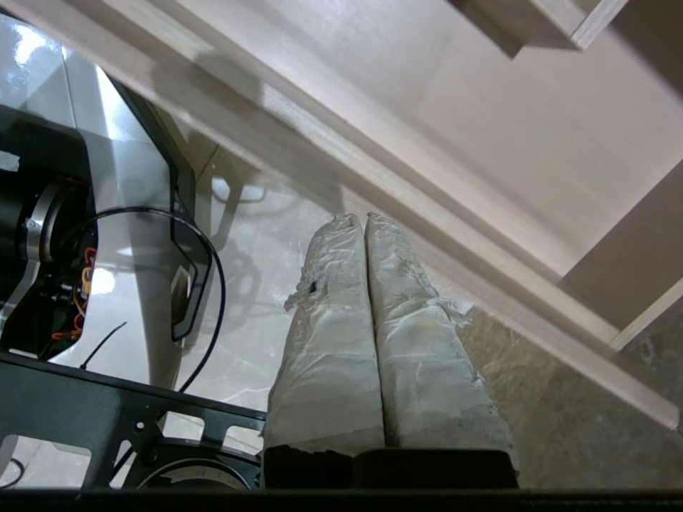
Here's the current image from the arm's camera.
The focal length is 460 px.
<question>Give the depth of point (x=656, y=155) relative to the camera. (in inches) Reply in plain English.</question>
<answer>The camera is 21.8 inches from point (x=656, y=155).</answer>
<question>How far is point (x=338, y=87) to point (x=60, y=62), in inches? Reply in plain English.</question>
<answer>It's about 11.1 inches.</answer>
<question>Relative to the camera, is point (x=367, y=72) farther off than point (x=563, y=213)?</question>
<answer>no</answer>
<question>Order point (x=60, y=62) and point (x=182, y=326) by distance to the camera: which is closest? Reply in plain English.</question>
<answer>Point (x=60, y=62), I think.</answer>
